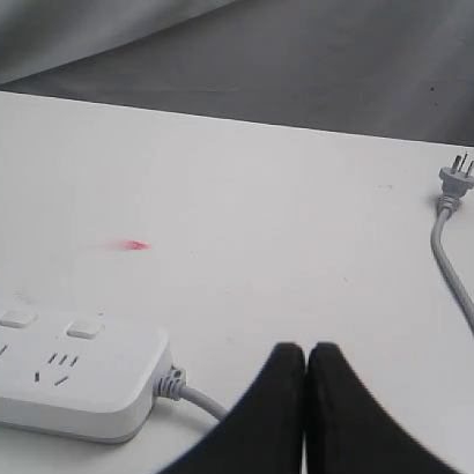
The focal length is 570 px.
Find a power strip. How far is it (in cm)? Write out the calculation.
Position in the image: (74, 375)
Opposite edges: (33, 428), (54, 311)
Apparent size = √((54 - 33)² + (428 - 311)²) = 119 px
Real size ≈ 6.6 cm
Depth = focal length × real size / apparent size = 570 × 6.6 / 119 = 31.6 cm
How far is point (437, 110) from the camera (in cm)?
119.3
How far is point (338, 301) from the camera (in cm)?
41.5
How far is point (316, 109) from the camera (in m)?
1.21
